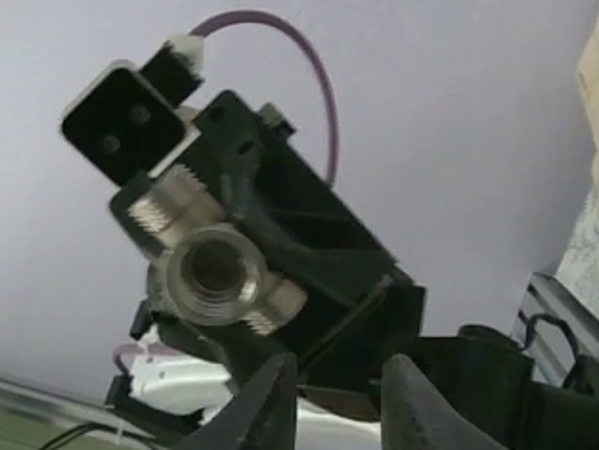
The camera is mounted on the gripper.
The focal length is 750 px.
[request] Is the spot at column 297, row 449 nearer to the camera than the spot at column 121, row 171, or the other way round?
[reply] the spot at column 121, row 171
[request] For this image, determine the depth of the spot at column 465, row 269. Measure in millimeters.
[reply] about 778 mm
[request] Okay, how far behind the spot at column 467, row 372 does the spot at column 504, row 79 sit, in millimeters?
[reply] about 285 mm
[request] What's the additional depth of the spot at column 111, row 253 compared with the spot at column 395, row 410, in millimeters?
[reply] about 676 mm
